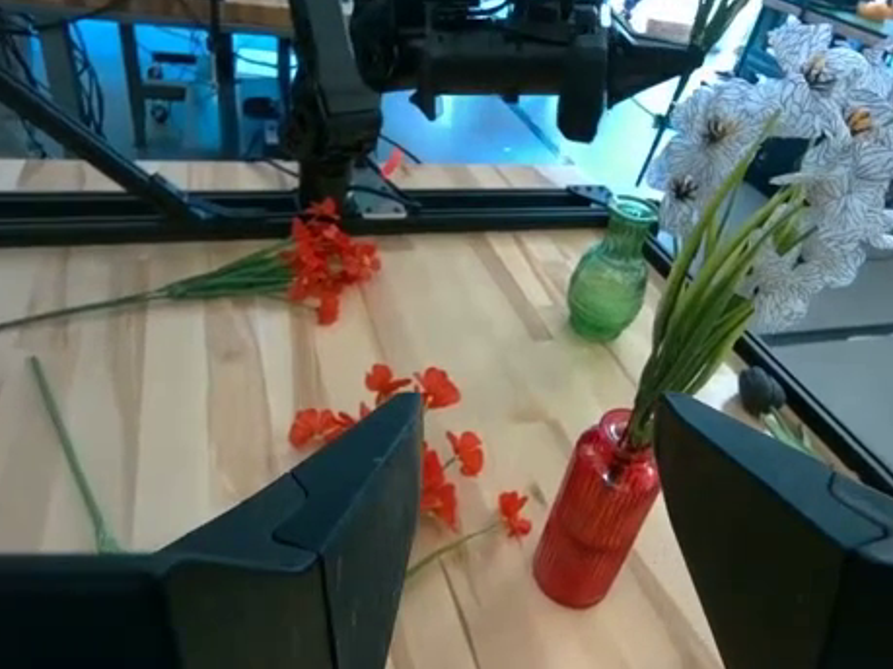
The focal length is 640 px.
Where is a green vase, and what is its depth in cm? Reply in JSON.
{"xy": [607, 277], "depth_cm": 57.7}
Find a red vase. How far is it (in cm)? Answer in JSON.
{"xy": [607, 491], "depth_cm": 33.2}
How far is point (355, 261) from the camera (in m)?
0.613
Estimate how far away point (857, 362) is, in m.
2.206
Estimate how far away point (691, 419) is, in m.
0.093
